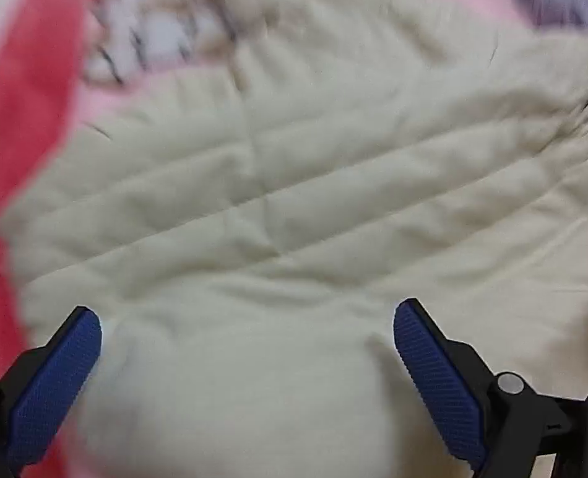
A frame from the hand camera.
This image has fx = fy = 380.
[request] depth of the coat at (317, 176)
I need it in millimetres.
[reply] About 145 mm from the camera.
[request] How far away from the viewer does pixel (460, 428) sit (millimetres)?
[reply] 73 mm or so.
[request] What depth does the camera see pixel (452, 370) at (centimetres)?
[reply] 8.2 cm or so.
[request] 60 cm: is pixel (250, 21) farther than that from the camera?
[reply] No
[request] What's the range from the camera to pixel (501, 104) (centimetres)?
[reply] Looks like 21.7 cm.
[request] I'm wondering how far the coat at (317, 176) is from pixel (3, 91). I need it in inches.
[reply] Around 12.1 in, point to point.
